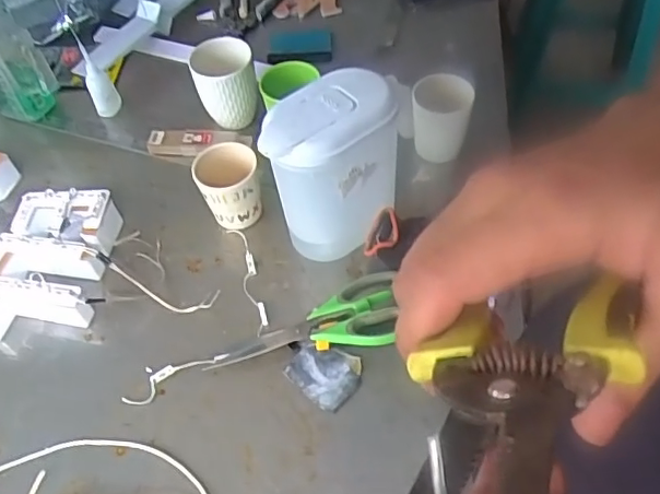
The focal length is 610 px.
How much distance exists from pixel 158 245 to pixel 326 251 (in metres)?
0.211

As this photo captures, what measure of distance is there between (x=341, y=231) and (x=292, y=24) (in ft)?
1.651

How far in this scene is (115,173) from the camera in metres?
0.832

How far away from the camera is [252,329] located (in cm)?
67.5

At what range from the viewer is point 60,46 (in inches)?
40.83

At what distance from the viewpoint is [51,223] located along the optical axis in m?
0.742

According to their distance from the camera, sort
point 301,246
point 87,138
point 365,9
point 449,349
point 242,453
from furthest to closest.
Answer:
point 365,9 > point 87,138 > point 301,246 > point 242,453 > point 449,349

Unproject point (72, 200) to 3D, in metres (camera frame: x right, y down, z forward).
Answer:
(-0.315, -0.057, 0.748)

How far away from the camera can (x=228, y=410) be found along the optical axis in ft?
1.967

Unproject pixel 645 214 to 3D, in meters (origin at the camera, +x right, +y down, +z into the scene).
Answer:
(0.098, -0.010, 0.190)

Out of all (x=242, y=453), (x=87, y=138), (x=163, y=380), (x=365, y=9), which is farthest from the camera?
(x=365, y=9)

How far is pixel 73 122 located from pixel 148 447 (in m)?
0.549

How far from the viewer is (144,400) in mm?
627

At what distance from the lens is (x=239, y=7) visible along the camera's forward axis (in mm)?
1061

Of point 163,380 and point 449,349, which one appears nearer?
point 449,349

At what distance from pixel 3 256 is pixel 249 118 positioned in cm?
35.6

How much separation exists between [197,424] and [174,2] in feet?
2.471

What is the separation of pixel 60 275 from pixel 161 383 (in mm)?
208

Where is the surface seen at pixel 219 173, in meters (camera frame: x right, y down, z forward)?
(-0.130, -0.086, 0.715)

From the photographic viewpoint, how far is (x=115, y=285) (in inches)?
28.77

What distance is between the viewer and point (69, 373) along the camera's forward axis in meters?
0.658

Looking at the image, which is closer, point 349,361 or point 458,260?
point 458,260

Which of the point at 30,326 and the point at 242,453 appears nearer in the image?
the point at 242,453
